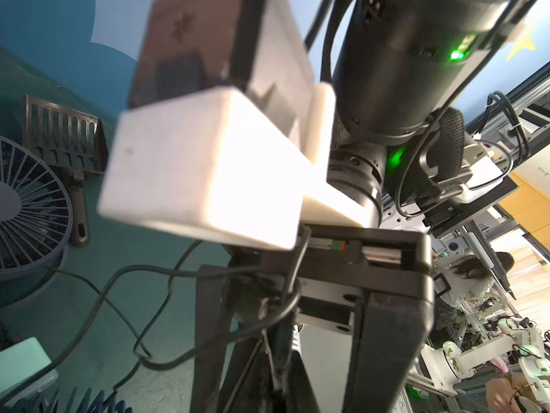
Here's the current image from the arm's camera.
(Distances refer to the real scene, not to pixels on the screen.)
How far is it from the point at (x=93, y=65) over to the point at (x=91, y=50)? Somewhere around 2.3 cm.
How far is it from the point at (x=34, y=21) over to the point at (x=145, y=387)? Somewhere around 54.4 cm.
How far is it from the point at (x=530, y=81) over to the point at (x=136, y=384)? Somewhere around 103.0 cm.
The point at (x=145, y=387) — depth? Looks like 27.0 cm.
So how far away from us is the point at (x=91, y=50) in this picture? 42.5 cm from the camera.
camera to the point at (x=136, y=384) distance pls Somewhere near 26.6 cm.
